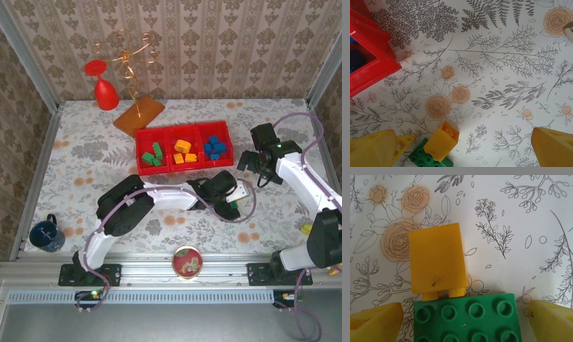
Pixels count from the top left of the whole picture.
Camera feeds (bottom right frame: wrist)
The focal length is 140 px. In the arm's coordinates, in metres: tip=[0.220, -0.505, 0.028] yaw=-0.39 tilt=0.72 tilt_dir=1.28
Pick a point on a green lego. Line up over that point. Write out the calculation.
Green lego: at (467, 317)
Going straight down, the gripper lands at: (465, 308)
Gap right in the picture: about 0.002 m
Gap up in the picture: about -0.004 m
Picture right, in the arm's axes = (cos(yaw), sin(yaw)) = (cos(-0.39), sin(-0.39)) = (0.925, -0.380)
Picture up, in the arm's axes = (-sin(yaw), cos(yaw)) = (0.380, 0.925)
Move = gap right * picture right + gap up * picture up = 0.002 * (0.925, -0.380) + (-0.004) * (0.380, 0.925) = (0.000, -0.004) m
Target = tip + move = (0.220, -0.505) + (0.000, -0.004) = (0.220, -0.509) m
Distance to move = sqrt(0.000^2 + (-0.004)^2) = 0.004 m
Already lined up (within 0.02 m)? 0.004 < 0.02, so yes
